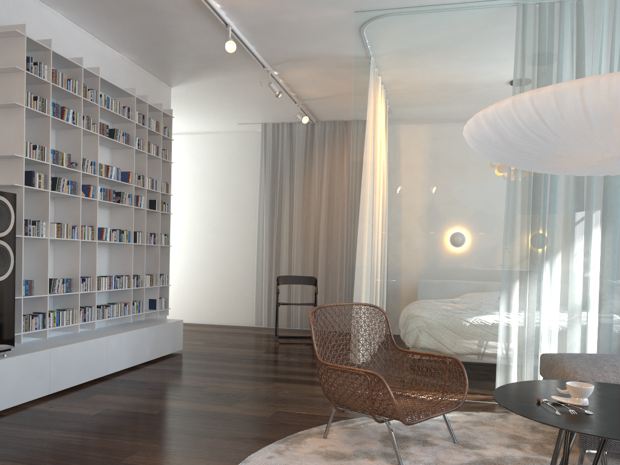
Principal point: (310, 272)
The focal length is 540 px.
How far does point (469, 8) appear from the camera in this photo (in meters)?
3.73

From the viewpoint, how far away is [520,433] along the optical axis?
9.97 ft

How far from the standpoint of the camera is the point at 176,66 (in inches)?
202

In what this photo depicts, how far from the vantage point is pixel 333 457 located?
2.60 metres

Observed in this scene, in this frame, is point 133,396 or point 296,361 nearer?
point 133,396

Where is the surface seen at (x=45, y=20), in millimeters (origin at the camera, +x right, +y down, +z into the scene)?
(-1945, -1854, 3941)

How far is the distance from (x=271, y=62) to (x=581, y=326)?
136 inches

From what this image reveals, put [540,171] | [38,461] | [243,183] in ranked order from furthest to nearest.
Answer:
1. [243,183]
2. [540,171]
3. [38,461]

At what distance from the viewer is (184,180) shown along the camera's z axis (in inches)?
308

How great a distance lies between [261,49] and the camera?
466cm

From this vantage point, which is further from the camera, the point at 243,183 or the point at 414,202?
the point at 243,183

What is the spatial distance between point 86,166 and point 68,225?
51cm

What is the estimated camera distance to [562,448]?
2.82 meters

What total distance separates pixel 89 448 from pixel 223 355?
2672 millimetres

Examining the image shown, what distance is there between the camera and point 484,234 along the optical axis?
3.73 metres

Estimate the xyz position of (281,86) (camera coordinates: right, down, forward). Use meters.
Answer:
(-0.30, -1.95, 5.62)

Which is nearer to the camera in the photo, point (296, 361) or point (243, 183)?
point (296, 361)

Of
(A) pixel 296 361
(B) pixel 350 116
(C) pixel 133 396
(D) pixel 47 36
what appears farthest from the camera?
(B) pixel 350 116

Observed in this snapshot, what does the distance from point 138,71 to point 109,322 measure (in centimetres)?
242

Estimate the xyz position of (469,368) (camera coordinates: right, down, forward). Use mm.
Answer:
(1121, 672, 3763)

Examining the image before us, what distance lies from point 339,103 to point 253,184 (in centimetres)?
192

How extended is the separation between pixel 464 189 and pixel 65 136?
2.98 metres

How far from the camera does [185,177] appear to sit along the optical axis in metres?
7.82
